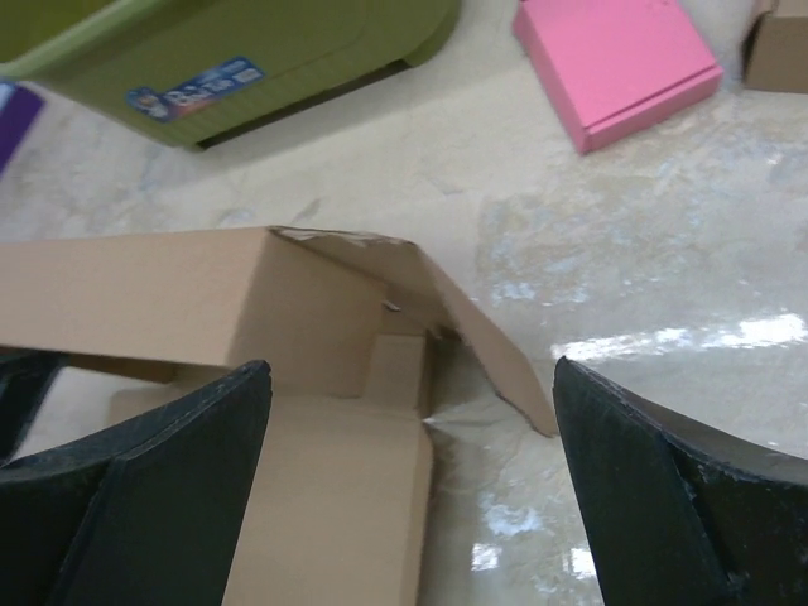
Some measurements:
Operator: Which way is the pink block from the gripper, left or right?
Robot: right
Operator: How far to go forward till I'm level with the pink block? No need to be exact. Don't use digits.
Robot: twenty-four centimetres
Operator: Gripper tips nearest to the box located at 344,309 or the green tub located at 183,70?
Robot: the box
